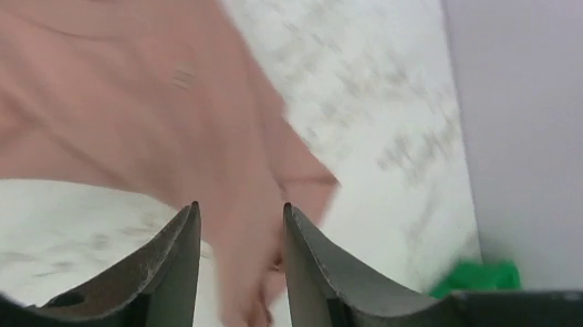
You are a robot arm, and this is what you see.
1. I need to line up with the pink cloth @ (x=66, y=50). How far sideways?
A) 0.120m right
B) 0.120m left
B
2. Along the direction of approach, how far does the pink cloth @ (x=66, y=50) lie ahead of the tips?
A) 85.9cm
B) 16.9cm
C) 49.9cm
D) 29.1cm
B
